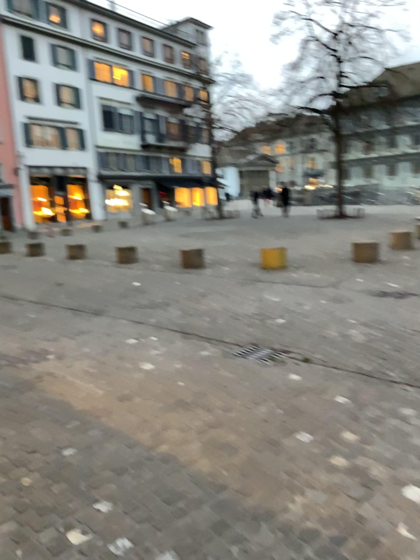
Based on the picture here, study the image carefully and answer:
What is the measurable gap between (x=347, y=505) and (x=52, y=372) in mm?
2856

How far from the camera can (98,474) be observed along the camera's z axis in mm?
2479

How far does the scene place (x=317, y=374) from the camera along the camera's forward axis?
150 inches

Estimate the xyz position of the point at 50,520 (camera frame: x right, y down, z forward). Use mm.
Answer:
(-723, 1124, 2131)

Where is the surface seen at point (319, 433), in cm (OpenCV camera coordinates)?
(67, 96, 283)

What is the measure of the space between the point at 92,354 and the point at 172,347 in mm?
799

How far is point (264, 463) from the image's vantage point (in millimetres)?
2521

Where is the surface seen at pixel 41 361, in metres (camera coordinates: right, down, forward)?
(-1.60, 0.83, 4.47)

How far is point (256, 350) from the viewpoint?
14.9 ft

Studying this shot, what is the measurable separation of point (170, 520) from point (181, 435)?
0.82 metres

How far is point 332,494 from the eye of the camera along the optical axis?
2225 millimetres

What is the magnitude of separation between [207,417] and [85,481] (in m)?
0.95

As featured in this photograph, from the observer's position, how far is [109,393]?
3600 millimetres

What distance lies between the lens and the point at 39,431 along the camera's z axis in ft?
9.92

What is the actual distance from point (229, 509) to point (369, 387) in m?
1.76

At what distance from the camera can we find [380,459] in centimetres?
250

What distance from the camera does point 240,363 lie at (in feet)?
13.8
